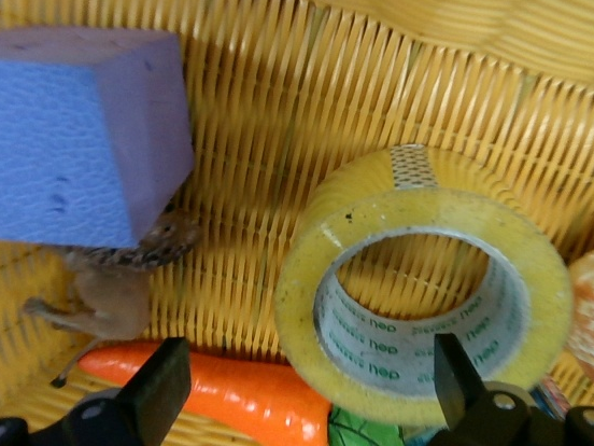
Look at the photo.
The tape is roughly 10.8 centimetres across.
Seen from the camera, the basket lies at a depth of 16.2 centimetres.
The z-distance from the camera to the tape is 18.6 centimetres.
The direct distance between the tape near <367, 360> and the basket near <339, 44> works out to 13.5 centimetres.
